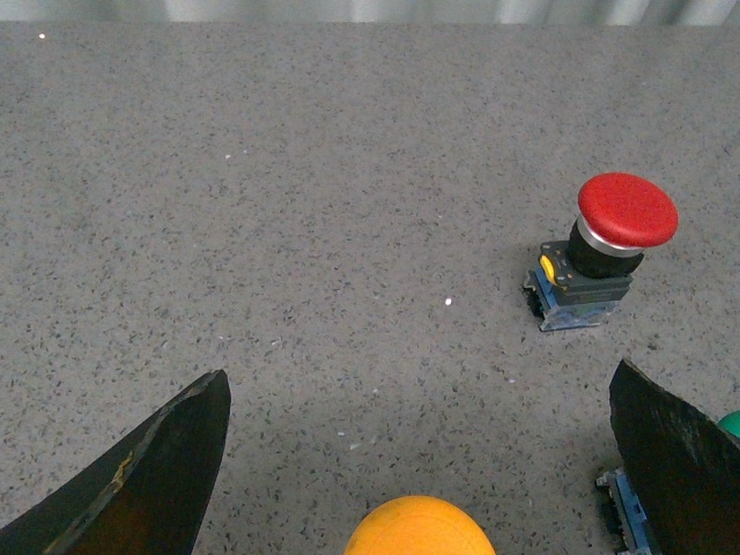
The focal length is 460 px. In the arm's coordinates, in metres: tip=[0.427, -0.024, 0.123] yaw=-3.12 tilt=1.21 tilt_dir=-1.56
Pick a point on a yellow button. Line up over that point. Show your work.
Yellow button: pixel (417, 525)
Where the gripper would land: (377, 503)
Offset right in the picture ≈ 0.004 m
Offset up in the picture ≈ -0.024 m
Picture right, in the arm's axes = (cos(yaw), sin(yaw)) = (cos(-3.12), sin(-3.12)) = (-1.000, -0.022)
Picture up, in the arm's axes = (-sin(yaw), cos(yaw)) = (0.022, -1.000)
Move = offset right · picture right + offset up · picture up = 0.004 · (-1.000, -0.022) + (-0.024) · (0.022, -1.000) = (-0.005, 0.024) m
New position = tip + move = (0.427, -0.024) + (-0.005, 0.024) = (0.422, 0.000) m
Length of the move = √((-0.005)² + 0.024²) = 0.025 m
Already lined up (within 0.02 m)? 0.025 ≥ 0.02, so no
